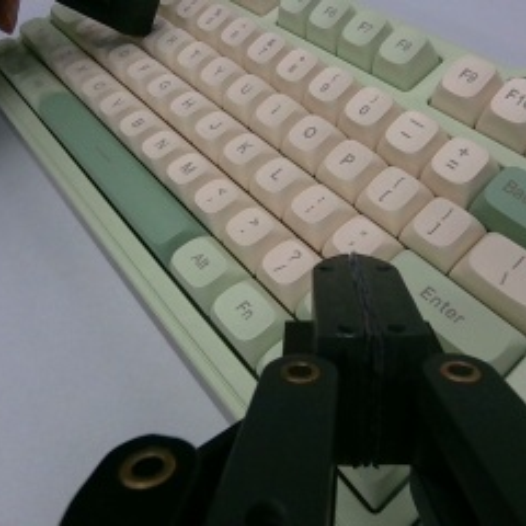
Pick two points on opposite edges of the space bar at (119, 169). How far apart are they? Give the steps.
True size ≈ 1.7 cm
Opposite edges: (100, 189), (133, 157)
Size in the image = sqrt((133 - 100)^2 + (189 - 157)^2) = 46 px
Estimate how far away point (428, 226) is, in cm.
13.4
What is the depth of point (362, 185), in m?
0.149
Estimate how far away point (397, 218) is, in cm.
13.9
